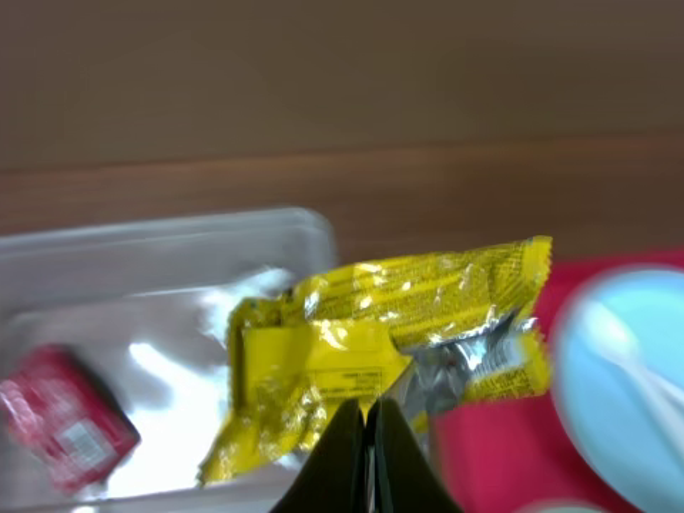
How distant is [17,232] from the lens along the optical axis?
44.2cm

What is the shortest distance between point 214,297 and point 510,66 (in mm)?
311

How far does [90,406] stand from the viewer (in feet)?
1.124

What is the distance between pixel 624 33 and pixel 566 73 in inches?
1.95

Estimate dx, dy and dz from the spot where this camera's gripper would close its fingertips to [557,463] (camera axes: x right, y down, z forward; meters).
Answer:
(0.152, 0.117, 0.230)

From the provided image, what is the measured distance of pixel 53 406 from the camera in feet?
1.117

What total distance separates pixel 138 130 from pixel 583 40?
1.245 feet

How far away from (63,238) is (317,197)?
20.2 cm

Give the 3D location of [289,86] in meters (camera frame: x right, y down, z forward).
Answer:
(-0.042, -0.139, 0.380)

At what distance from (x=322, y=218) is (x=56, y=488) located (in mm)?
287

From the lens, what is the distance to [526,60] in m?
0.363

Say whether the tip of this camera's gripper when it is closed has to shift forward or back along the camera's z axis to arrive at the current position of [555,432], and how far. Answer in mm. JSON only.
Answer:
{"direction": "forward", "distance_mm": 238}

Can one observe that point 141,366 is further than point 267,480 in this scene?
Yes

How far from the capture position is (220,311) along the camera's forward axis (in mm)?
394

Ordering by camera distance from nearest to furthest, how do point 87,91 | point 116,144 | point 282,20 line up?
point 282,20, point 87,91, point 116,144

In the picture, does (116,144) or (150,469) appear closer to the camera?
(150,469)

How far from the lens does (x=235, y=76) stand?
1.211 feet

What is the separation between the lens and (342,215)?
1.388 ft

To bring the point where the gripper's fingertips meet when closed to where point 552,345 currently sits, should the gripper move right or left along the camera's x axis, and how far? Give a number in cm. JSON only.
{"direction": "right", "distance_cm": 16.1}

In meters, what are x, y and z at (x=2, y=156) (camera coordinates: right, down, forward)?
(-0.316, -0.094, 0.450)

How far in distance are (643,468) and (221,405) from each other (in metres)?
0.314

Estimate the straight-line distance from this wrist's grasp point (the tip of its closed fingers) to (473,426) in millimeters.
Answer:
279

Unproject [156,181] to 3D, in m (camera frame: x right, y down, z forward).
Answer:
(-0.176, -0.071, 0.454)

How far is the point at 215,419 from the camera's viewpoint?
35.9 cm

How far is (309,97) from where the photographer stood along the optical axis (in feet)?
1.289

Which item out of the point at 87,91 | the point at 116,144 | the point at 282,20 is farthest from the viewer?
the point at 116,144

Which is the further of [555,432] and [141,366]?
[141,366]
